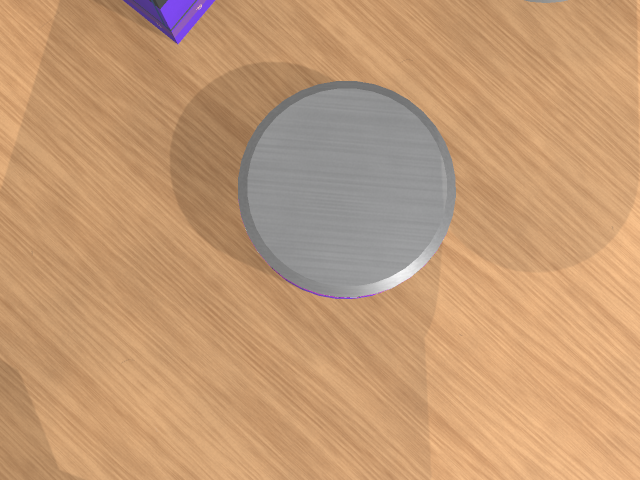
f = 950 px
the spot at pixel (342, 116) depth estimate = 36.8 cm
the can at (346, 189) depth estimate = 36.6 cm
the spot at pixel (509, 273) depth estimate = 39.8 cm
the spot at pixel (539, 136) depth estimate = 40.3 cm
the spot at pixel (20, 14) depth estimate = 40.7 cm
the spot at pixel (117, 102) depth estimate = 40.4 cm
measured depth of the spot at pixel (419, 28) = 40.7 cm
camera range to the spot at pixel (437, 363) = 39.5 cm
